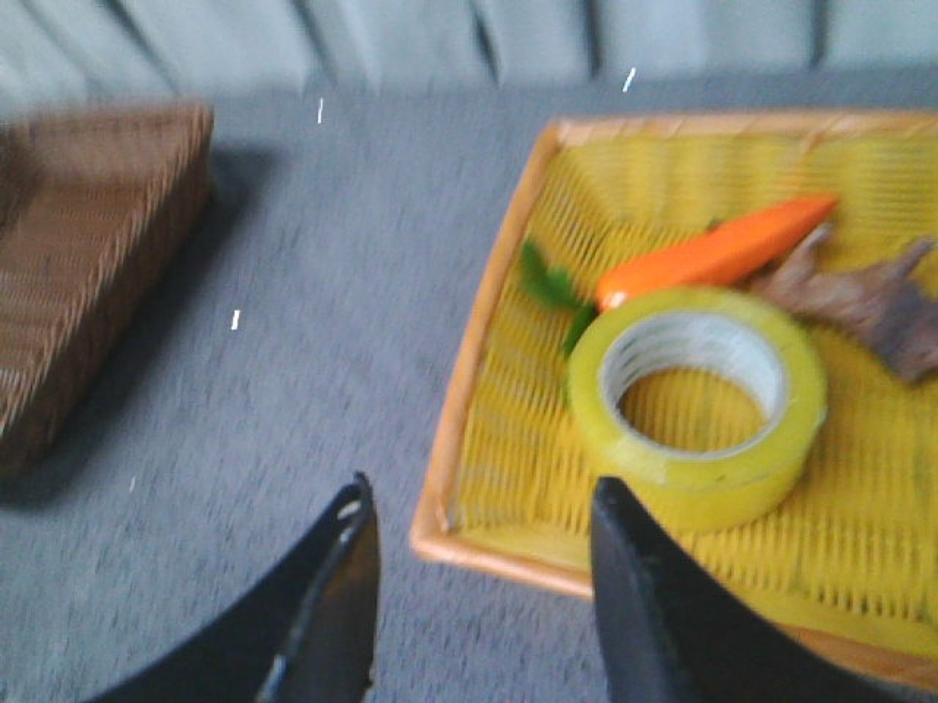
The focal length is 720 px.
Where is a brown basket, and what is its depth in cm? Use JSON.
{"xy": [103, 186], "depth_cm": 61.8}
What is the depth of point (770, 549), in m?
0.322
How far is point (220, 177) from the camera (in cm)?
60.6
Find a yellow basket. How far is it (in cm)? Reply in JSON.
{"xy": [839, 567], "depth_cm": 31.2}
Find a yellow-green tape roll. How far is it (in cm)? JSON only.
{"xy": [724, 333], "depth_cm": 34.5}
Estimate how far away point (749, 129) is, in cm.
40.0
